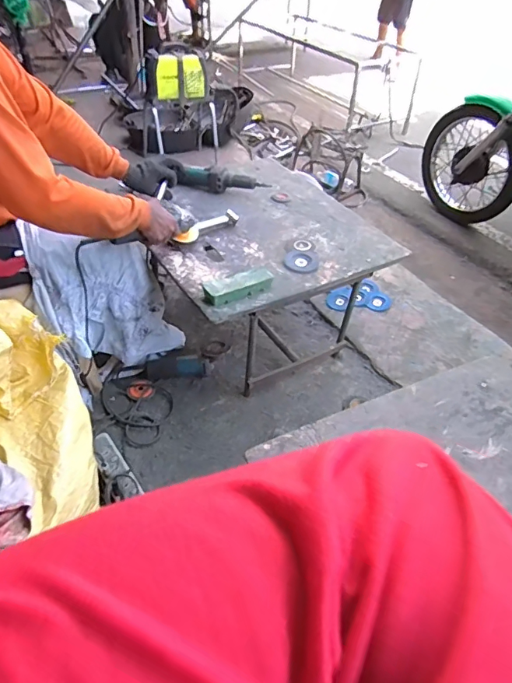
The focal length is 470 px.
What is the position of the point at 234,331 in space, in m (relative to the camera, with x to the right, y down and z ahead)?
(-0.075, -0.034, 1.638)

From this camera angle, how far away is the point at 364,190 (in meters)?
2.725

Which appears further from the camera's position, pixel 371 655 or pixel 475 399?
pixel 475 399

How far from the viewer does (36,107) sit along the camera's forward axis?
3.830 ft

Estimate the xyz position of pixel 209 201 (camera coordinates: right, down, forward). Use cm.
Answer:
(-15.2, -45.8, 153.3)

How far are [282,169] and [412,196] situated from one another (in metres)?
1.230

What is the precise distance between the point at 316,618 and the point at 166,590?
0.115ft

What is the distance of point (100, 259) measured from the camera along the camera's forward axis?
3.903 ft

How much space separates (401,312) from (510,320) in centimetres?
54.8

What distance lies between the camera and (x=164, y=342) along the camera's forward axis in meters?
1.473

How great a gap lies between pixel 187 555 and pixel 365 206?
2.722 meters

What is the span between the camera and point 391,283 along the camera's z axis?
183.4 cm

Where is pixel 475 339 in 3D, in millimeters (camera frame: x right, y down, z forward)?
(764, -7, 1631)

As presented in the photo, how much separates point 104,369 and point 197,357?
0.294 m

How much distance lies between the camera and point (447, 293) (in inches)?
80.95

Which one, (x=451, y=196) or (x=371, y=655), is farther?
(x=451, y=196)

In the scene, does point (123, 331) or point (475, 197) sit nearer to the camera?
point (123, 331)

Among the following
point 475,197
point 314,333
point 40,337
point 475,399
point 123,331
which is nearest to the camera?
point 475,399

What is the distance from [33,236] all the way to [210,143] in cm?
183.8

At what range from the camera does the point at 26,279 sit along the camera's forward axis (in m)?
1.093

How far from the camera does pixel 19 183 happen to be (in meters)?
0.885

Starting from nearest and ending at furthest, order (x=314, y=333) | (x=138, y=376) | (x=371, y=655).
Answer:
(x=371, y=655) < (x=138, y=376) < (x=314, y=333)

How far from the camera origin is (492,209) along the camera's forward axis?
225.5 centimetres
